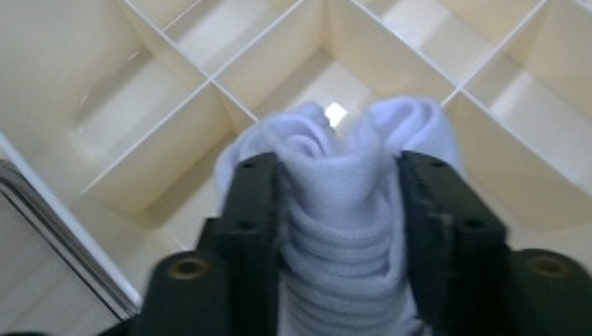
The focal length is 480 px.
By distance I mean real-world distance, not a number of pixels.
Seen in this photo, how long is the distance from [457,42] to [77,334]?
0.21 metres

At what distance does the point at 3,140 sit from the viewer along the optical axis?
0.13 metres

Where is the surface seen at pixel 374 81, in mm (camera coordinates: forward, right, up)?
(204, 34, 37)

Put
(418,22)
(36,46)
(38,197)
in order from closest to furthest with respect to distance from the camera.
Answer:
(36,46) → (38,197) → (418,22)

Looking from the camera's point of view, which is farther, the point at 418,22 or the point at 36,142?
the point at 418,22

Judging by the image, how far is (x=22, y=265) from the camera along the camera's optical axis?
0.20 meters

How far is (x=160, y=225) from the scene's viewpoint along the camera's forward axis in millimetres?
198

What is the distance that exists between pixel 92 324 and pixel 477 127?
0.17 meters

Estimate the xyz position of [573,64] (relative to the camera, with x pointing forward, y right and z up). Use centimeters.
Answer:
(19.1, 11.4, 4.3)

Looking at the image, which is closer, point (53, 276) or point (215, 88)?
point (215, 88)

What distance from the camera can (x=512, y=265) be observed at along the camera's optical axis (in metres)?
0.07

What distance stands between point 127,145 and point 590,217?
18.2 centimetres

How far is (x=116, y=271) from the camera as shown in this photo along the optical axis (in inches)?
4.67

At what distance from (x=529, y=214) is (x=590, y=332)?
0.14 metres

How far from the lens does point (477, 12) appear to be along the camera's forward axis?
0.21m

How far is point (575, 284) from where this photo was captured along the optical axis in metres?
0.06

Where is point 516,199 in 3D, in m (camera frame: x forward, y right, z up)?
(0.186, 0.087, -0.012)

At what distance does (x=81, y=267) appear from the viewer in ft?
0.63

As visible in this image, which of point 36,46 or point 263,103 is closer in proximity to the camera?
point 36,46

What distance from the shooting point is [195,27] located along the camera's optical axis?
0.732ft

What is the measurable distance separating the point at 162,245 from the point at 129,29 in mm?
95

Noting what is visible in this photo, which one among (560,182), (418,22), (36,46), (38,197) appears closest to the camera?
(560,182)
